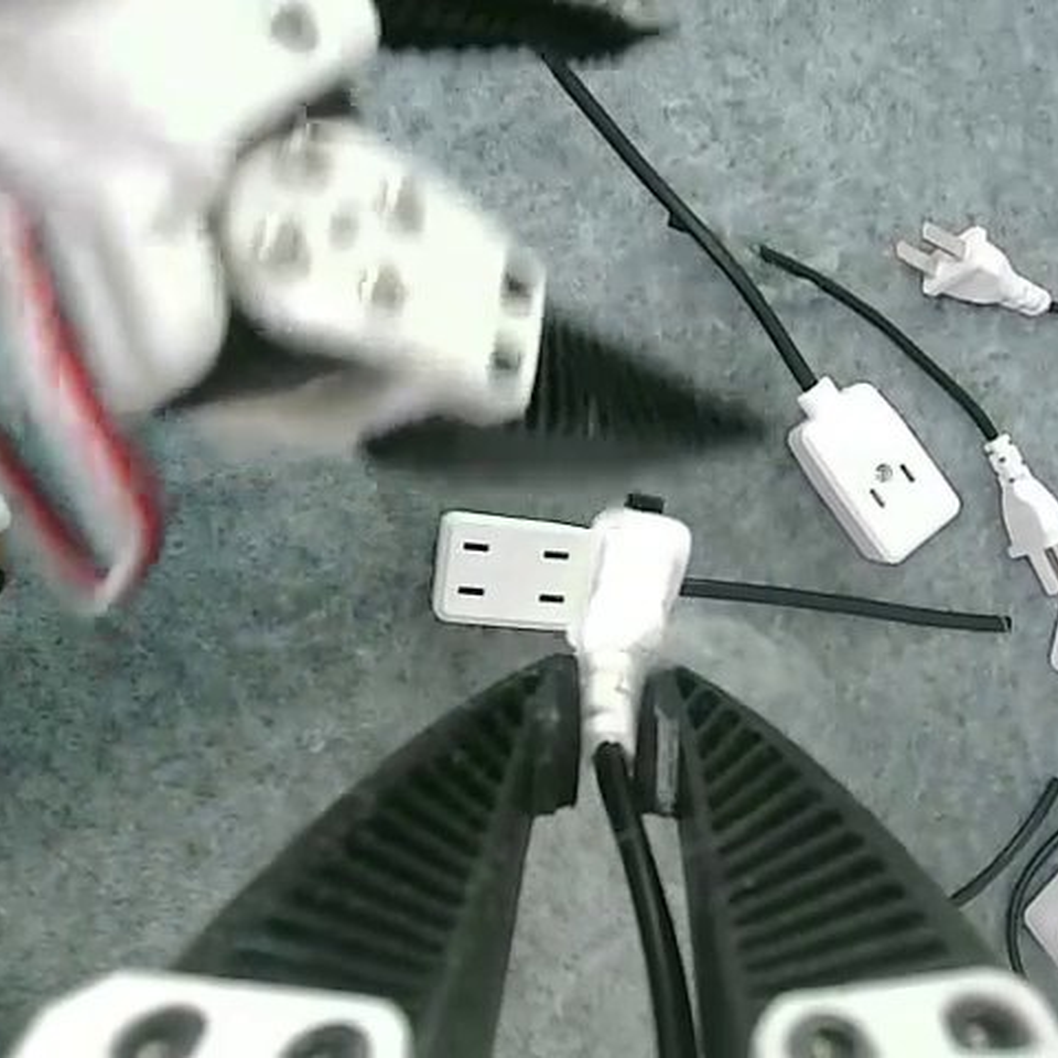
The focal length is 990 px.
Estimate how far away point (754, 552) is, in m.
0.307
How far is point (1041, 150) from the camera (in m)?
0.327
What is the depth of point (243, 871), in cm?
27.5
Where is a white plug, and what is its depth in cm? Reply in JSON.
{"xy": [862, 457], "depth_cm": 29.4}
